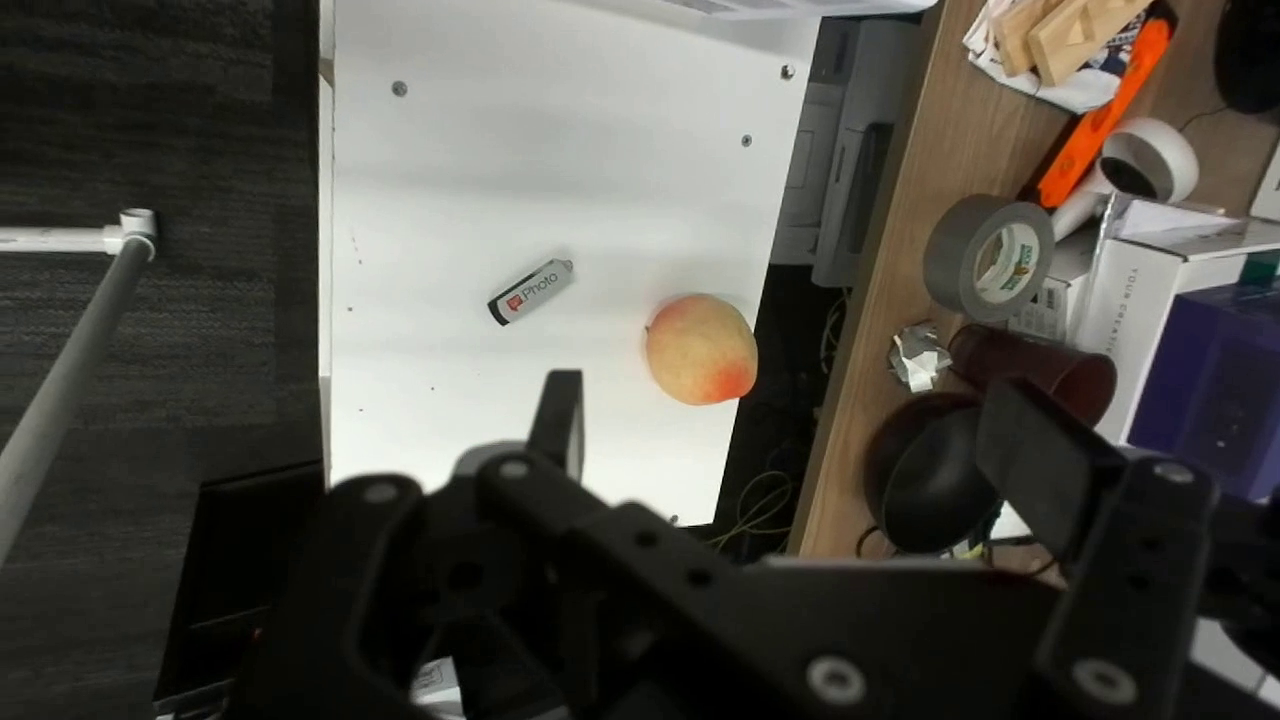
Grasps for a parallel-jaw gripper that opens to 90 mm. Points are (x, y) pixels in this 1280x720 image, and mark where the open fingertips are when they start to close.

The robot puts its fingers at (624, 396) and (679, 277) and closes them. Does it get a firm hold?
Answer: No

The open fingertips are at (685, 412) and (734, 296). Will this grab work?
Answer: Yes

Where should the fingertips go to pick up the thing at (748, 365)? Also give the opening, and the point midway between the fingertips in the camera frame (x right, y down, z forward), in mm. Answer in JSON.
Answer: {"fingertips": [[695, 290], [699, 410]], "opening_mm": 87, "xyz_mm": [36, -7, 488]}

